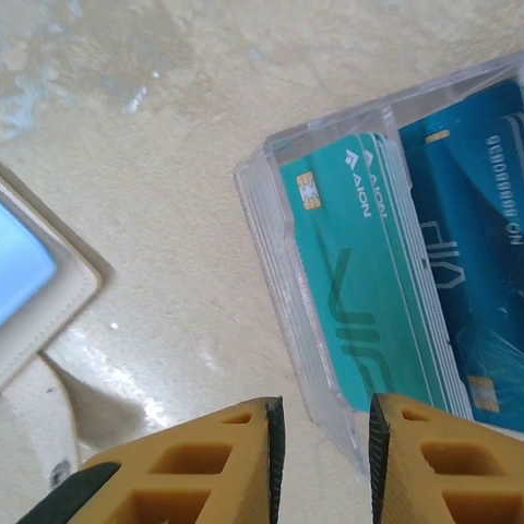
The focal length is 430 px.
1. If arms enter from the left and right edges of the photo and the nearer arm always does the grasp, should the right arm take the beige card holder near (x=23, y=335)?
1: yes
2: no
2: no
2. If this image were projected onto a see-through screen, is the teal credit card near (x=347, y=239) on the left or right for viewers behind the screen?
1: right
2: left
2: left
